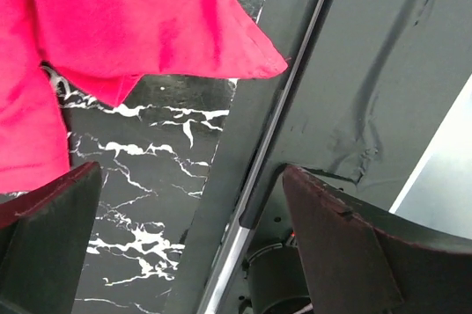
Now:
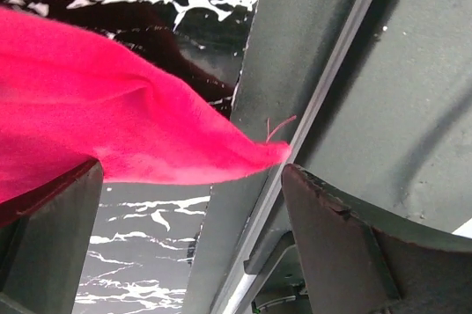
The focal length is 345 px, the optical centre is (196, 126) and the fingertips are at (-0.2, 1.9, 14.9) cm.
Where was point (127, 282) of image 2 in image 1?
[137, 222]
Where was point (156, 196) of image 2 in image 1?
[192, 102]
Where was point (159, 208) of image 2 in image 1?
[191, 118]
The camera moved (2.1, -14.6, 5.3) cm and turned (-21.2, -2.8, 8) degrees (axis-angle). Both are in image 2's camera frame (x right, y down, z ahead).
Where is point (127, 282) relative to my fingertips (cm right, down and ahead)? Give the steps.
In image 1: (137, 222)
Lens distortion: small
Without the rotation = (137, 222) rotated by (21.2, 2.8, -8) degrees = (161, 98)
Disparity in y = 98 - 282 = -184 px
Pixels from centre = 98 - 126 = -28 px
Depth = (focal length · move down - pixels from centre · move ahead) / disparity = (345 · (-14.6) - (-28) · 5.3) / (-184) = (-5037 - (-148.4)) / (-184) = -4888.6 / (-184) = 26.6 cm
Right of the camera ≈ -5.4 cm
Down from the camera ≈ 12.2 cm
Offset = (right, down, depth) - fingertips = (-5.4, 12.2, 26.6) - (-0.2, 1.9, 14.9) = (-5.2, 10.3, 11.7) cm
Would the fingertips close on that exact spot? no
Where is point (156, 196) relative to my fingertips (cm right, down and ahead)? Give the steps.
In image 1: (192, 102)
Lens distortion: small
Without the rotation = (192, 102) rotated by (21.2, 2.8, -8) degrees = (196, -36)
Disparity in y = -36 - 196 = -232 px
Pixels from centre = -36 - 126 = -162 px
Depth = (focal length · move down - pixels from centre · move ahead) / disparity = (345 · (-14.6) - (-162) · 5.3) / (-232) = (-5037 - (-858.6)) / (-232) = -4178.4 / (-232) = 18.0 cm
Right of the camera = (x - centre x) · depth / focal length = (156 - 196) · 18.0 / 345 = -2.1 cm
Down from the camera = (y - centre y) · depth / focal length = (196 - 126) · 18.0 / 345 = 3.7 cm
Offset = (right, down, depth) - fingertips = (-2.1, 3.7, 18.0) - (-0.2, 1.9, 14.9) = (-1.9, 1.8, 3.1) cm
Would the fingertips close on that exact spot? no
